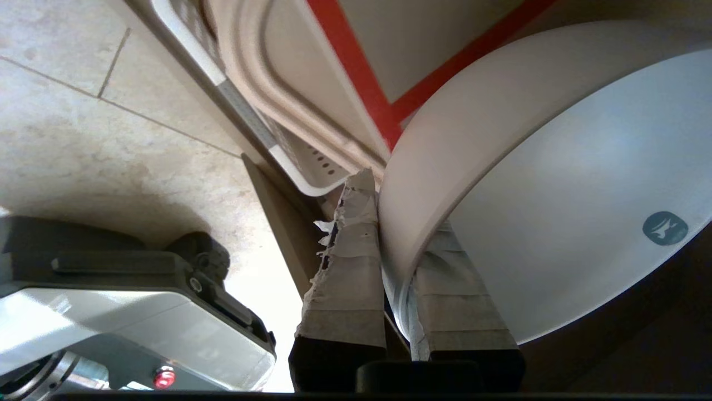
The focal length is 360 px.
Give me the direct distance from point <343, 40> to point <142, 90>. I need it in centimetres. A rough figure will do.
about 53cm

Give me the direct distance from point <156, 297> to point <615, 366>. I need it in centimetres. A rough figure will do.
about 60cm

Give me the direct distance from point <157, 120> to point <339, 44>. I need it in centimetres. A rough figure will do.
about 54cm

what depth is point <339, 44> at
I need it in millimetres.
about 122mm

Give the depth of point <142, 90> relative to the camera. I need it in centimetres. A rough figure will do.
about 53cm

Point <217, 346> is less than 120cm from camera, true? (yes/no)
yes

